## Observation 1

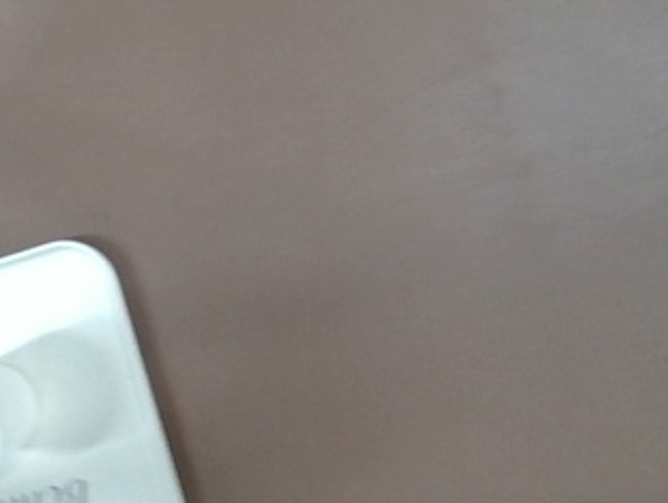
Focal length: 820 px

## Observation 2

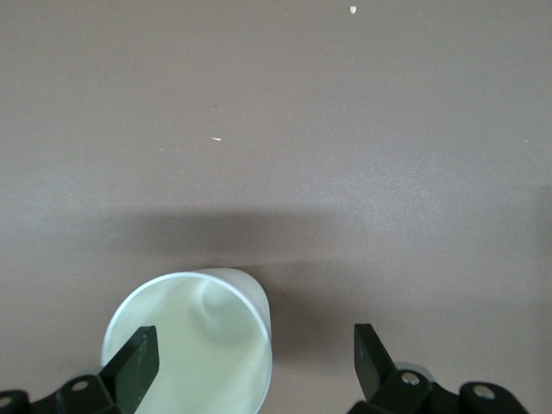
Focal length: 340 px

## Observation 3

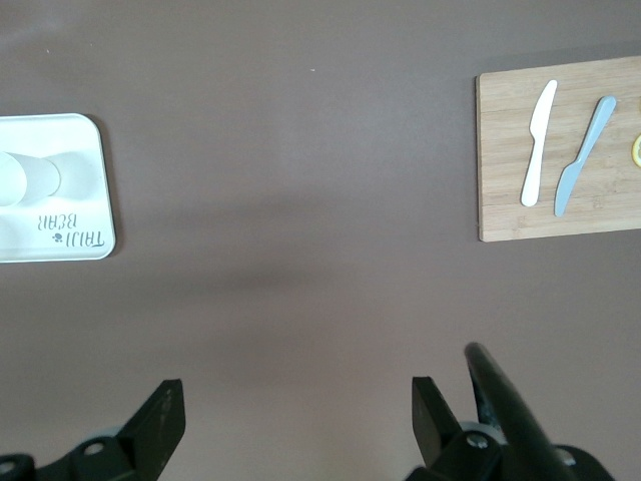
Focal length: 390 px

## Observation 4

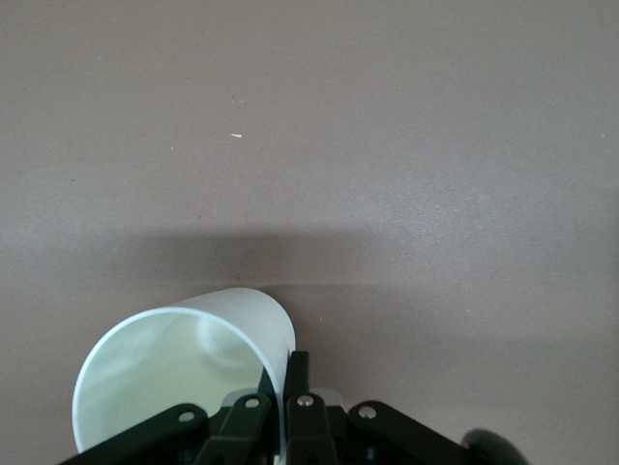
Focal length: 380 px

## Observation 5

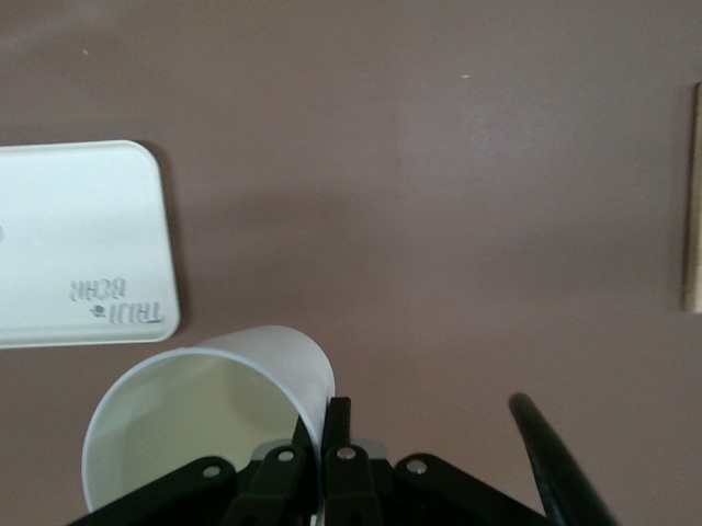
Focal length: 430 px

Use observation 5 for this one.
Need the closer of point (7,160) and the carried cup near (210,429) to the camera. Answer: carried cup near (210,429)
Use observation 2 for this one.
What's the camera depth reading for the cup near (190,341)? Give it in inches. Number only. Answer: 8.1
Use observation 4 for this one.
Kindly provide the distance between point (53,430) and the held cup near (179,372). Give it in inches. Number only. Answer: 4.4
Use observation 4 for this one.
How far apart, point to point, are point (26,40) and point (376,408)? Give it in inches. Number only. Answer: 11.1
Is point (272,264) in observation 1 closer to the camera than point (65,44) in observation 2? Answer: No.
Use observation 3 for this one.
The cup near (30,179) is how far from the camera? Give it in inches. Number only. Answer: 20.5
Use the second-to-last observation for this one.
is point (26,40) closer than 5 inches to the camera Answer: No.
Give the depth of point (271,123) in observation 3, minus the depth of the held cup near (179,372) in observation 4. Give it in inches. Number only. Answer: 15.1
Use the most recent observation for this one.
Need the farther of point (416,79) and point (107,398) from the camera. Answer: point (416,79)
